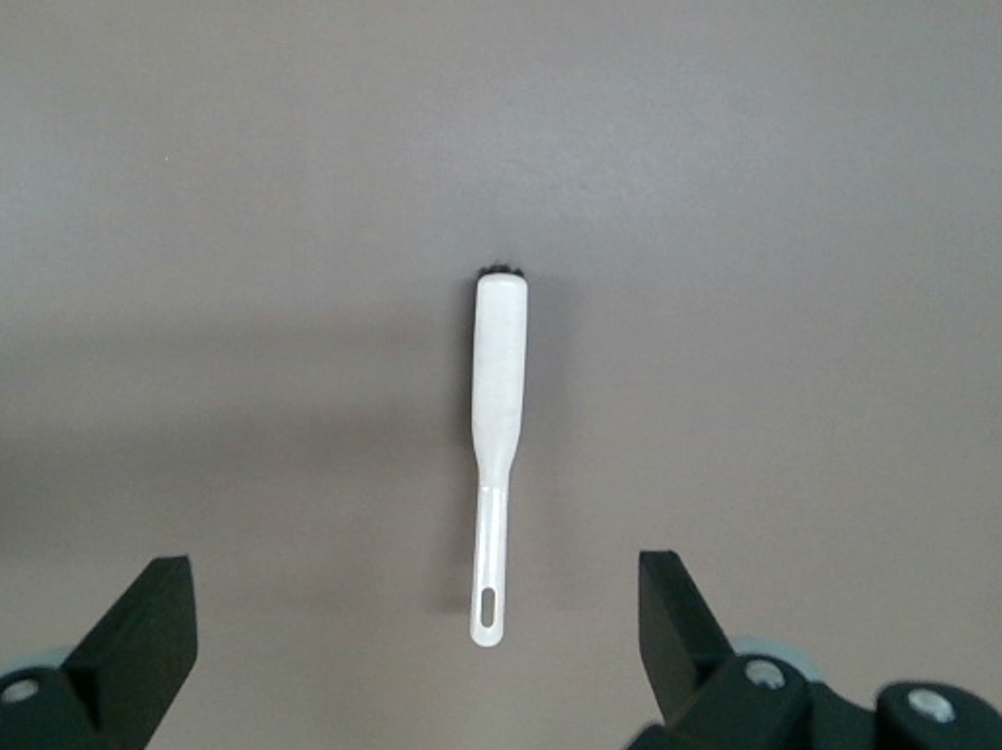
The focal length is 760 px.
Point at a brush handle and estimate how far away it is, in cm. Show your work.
Position in the image: (494, 497)
Opposite edges: (485, 646), (494, 488)
Size in pixels = sqrt((494 - 485)**2 + (646 - 488)**2) = 158 px
Actual size ~ 11.5 cm
Distance = focal length * actual size / size in pixels = 760 * 11.5 / 158 = 55.3 cm
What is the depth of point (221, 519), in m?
0.63
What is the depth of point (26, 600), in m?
0.64
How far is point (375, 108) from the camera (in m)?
0.60
